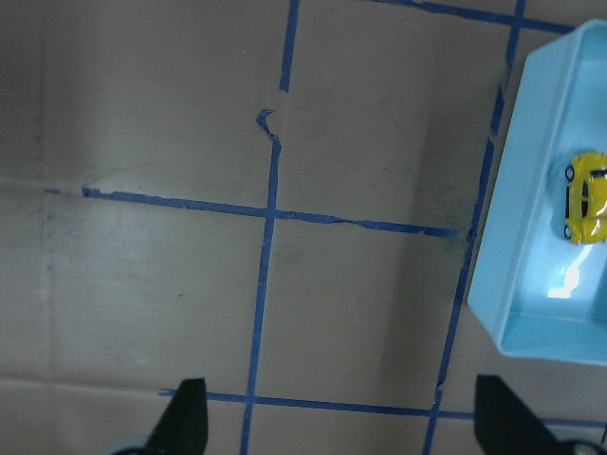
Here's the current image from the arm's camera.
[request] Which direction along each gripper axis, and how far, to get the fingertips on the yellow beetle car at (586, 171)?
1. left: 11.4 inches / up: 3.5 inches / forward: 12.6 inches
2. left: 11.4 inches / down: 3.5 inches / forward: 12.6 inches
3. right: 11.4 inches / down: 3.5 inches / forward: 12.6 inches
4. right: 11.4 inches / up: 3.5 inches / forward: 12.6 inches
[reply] 4
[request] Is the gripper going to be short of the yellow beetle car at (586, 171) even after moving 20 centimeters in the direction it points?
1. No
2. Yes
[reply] 2
